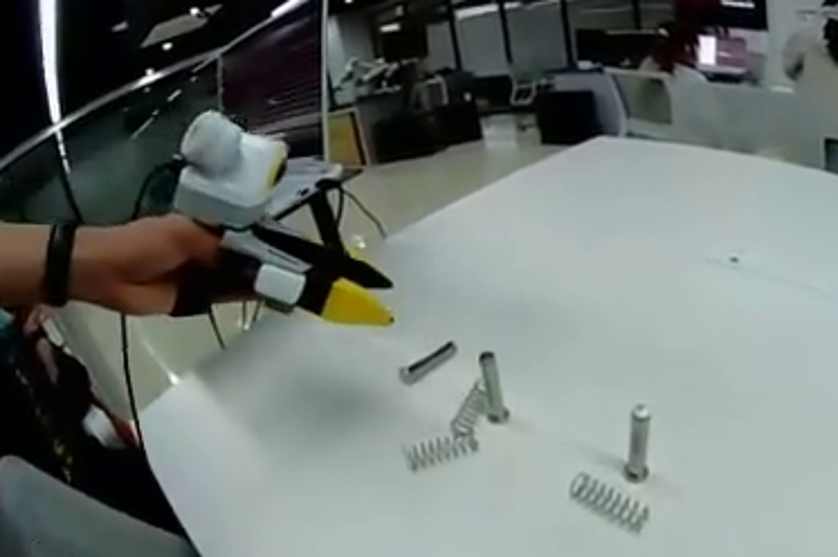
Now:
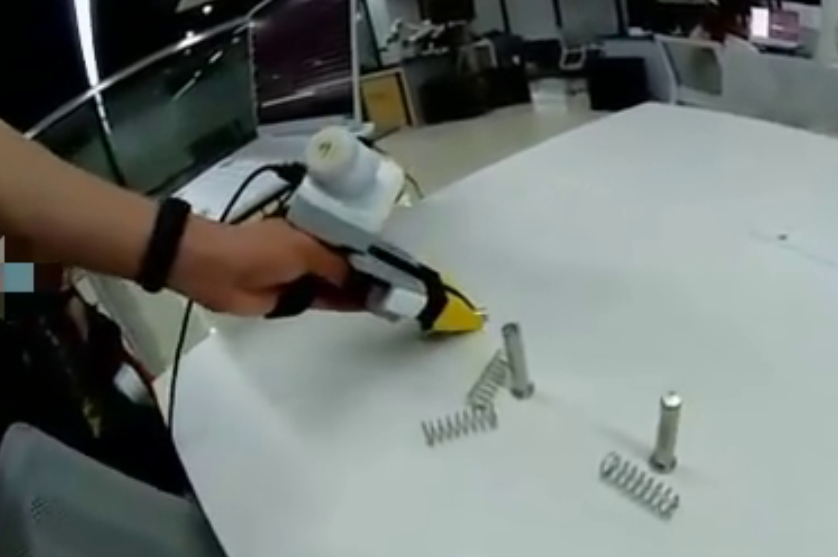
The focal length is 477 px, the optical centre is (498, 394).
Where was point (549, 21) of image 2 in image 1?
[499, 57]
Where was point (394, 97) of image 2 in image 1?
[349, 136]
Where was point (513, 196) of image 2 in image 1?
[474, 233]
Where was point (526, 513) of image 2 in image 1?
[511, 527]
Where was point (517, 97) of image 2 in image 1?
[469, 134]
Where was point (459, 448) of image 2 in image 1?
[441, 472]
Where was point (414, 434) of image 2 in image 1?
[397, 460]
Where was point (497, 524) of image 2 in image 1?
[484, 539]
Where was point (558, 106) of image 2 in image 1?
[508, 142]
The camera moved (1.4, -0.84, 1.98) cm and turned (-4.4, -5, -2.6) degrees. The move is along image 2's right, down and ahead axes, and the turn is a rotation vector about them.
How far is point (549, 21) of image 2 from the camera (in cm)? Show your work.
Match in image 1: (499, 57)
Lens distortion: too large to triangulate
Estimated depth: about 425.6 cm
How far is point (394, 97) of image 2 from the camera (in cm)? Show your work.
Match in image 1: (349, 136)
Lens distortion: too large to triangulate
Estimated depth: about 433.1 cm
